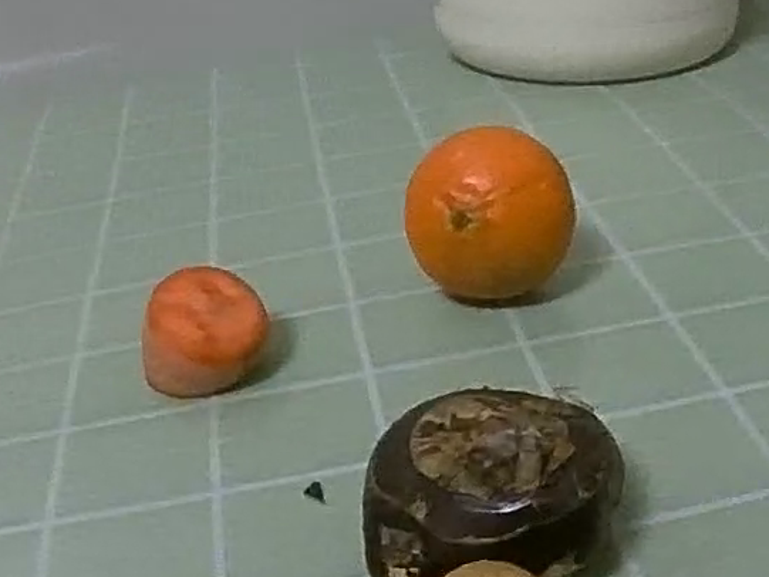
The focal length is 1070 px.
Input: Toward which side of the image, left or right, must the smaller reddish-orange fruit seen at [205, 329] move to be horizontally centred?
[A] right
[B] left
Output: A
Input: Check this for me: is the smaller reddish-orange fruit seen at [205, 329] wider than 2 cm?
[A] No
[B] Yes
Output: B
